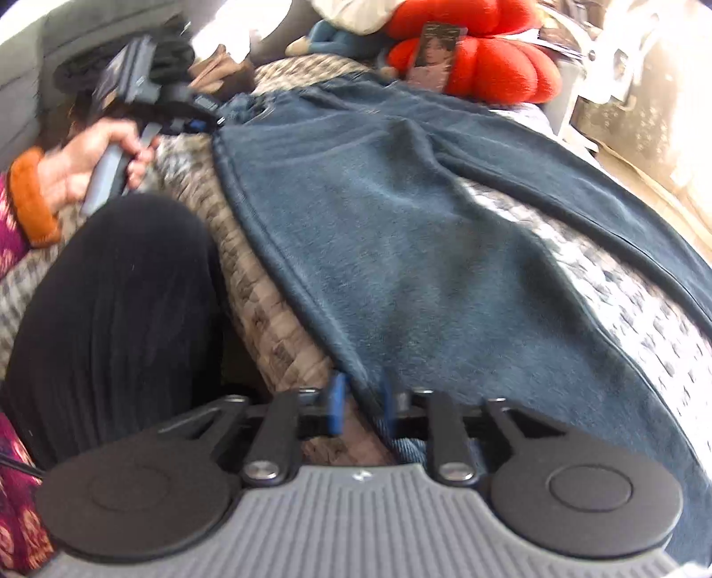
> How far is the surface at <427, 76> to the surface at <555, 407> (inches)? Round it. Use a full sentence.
distance from the surface at <427, 76> to the surface at <555, 407> is roughly 21 in
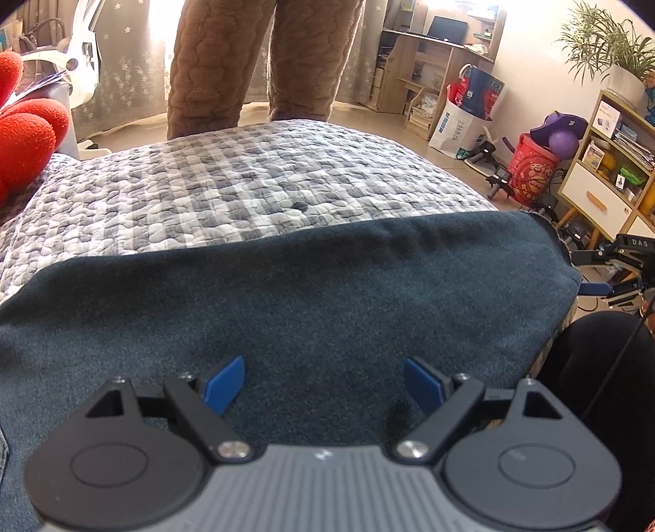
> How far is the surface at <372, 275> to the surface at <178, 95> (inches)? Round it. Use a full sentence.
distance from the surface at <372, 275> to the surface at <178, 95> is roughly 19 in
